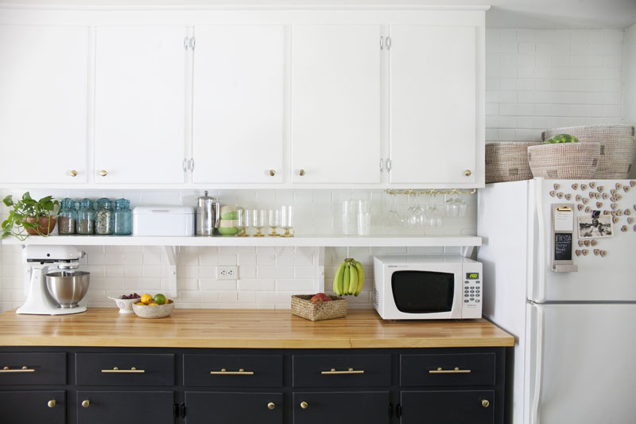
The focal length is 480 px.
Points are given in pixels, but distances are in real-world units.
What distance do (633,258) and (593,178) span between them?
399 millimetres

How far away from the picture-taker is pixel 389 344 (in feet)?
7.22

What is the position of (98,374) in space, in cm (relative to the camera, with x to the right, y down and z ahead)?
(-103, 76, 223)

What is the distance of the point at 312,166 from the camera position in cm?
248

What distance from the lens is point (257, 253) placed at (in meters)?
2.86

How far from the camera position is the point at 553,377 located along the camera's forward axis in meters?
2.12

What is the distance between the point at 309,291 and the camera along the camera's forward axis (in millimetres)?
2855

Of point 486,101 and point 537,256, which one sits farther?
point 486,101

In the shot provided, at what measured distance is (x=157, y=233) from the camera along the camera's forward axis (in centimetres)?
261

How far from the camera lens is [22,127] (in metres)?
2.51

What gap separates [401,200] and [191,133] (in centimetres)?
126

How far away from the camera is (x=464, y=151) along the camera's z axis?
2500mm

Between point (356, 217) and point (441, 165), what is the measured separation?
0.56 m

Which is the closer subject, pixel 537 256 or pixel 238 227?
pixel 537 256

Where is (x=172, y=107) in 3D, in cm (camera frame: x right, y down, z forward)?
(-77, -55, 250)

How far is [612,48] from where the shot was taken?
2.86 m

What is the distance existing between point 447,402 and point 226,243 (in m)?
1.35

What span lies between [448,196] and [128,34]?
79.0 inches

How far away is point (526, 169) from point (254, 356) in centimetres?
167

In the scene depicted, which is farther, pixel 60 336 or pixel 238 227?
pixel 238 227

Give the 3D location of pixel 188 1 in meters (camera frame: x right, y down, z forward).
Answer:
(-0.66, -1.08, 2.44)
